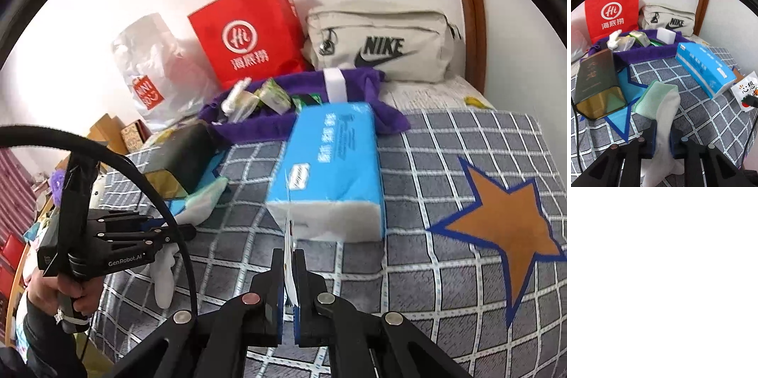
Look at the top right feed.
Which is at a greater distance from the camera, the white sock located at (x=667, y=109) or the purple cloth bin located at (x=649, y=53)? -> Probably the purple cloth bin.
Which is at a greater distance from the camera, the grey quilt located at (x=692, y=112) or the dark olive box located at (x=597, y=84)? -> Probably the grey quilt.
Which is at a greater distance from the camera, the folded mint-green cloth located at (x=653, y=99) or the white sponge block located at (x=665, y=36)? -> Probably the white sponge block.
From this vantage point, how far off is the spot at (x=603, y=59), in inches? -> I'd estimate 4.8 inches.
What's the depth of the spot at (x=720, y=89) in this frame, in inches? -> Roughly 5.7 inches.
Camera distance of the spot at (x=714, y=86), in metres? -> It's roughly 0.155 metres from the lens.
